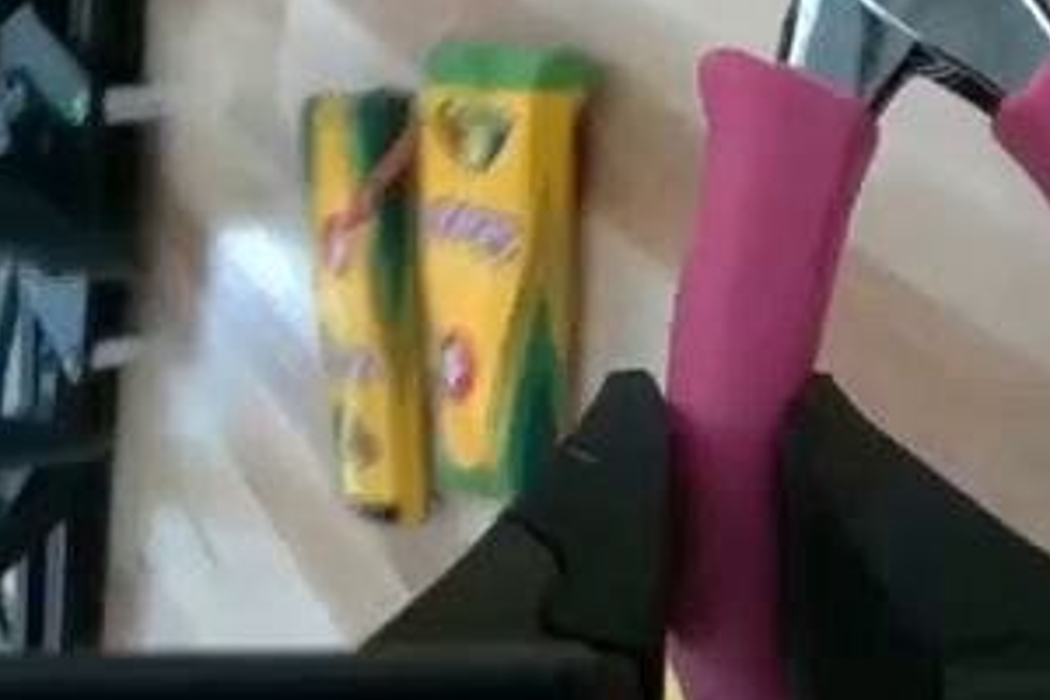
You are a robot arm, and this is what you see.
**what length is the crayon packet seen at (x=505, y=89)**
91 millimeters

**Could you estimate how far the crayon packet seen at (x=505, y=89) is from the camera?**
217 millimeters

